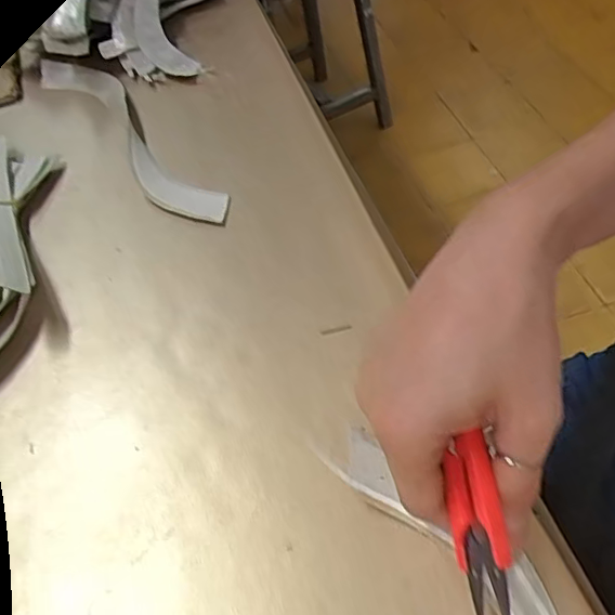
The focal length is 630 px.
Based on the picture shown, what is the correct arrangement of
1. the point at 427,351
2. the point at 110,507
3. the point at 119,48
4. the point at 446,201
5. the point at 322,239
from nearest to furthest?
1. the point at 427,351
2. the point at 110,507
3. the point at 322,239
4. the point at 119,48
5. the point at 446,201

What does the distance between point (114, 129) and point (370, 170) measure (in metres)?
1.08

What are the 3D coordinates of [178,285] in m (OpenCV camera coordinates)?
(-0.077, -0.013, 0.371)

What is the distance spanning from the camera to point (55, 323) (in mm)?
367

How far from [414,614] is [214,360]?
6.15 inches

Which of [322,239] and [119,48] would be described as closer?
[322,239]

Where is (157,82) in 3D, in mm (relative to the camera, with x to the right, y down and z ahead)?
(-125, -188, 522)

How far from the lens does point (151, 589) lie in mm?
263

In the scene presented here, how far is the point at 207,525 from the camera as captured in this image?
0.909 ft

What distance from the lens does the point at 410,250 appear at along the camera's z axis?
1.52 meters

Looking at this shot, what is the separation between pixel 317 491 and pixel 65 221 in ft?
0.86

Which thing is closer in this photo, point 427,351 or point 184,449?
point 427,351

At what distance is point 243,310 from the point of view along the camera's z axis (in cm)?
34.9

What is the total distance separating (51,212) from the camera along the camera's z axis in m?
0.43

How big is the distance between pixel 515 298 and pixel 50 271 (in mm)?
292

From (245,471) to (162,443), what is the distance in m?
0.04

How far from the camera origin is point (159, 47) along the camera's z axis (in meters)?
0.53

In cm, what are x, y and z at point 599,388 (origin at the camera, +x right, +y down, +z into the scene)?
(17.1, 4.7, 36.7)

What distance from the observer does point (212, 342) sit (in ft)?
1.11

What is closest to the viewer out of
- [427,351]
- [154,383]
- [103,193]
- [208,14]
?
[427,351]

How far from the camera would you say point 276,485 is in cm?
28.4

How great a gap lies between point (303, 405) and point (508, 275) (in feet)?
0.42

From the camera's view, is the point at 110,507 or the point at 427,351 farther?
the point at 110,507
